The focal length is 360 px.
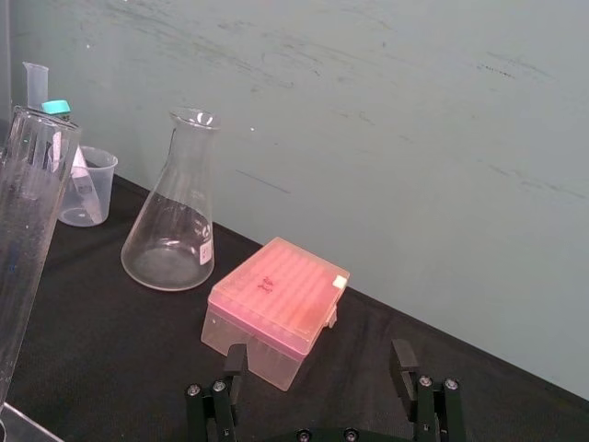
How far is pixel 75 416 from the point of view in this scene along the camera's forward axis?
0.698ft

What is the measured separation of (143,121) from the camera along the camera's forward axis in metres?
0.762

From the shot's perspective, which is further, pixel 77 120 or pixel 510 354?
pixel 77 120

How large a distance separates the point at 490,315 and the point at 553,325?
9.9cm

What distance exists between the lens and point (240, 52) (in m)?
0.646

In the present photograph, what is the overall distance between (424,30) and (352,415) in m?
0.534

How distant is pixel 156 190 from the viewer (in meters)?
0.302

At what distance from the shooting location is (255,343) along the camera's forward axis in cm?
26.3

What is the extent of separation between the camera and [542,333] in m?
0.626

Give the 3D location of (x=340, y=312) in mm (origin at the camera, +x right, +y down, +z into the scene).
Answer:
(44, 90, 381)

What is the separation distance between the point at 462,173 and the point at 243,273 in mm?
446

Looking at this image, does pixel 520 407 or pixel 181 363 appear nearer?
pixel 181 363

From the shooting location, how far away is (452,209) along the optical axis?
0.610m

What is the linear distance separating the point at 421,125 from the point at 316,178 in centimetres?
20.2

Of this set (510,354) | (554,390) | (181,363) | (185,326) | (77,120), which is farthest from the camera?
(77,120)

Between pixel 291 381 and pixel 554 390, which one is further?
pixel 554 390

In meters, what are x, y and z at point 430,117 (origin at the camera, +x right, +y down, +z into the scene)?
(0.210, -0.175, 0.575)

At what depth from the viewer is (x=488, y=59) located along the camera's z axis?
1.723 feet

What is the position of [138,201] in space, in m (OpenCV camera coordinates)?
(-0.195, -0.031, 0.441)

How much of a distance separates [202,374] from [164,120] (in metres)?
0.619

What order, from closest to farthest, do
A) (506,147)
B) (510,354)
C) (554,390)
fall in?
(554,390), (506,147), (510,354)

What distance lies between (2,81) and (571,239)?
79.0cm

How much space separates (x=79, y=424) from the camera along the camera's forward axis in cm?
21.0
